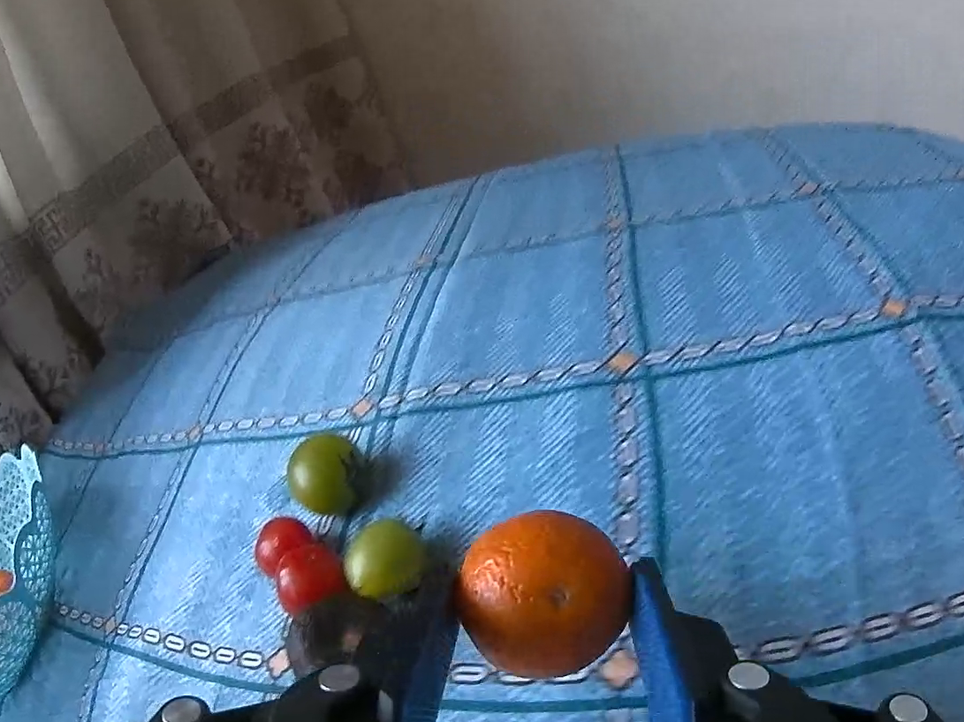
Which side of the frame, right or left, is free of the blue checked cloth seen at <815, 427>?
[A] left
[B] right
A
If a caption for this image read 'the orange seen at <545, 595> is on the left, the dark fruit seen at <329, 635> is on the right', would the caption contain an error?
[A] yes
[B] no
A
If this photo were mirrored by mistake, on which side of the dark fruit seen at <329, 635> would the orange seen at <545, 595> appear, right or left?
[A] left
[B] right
A
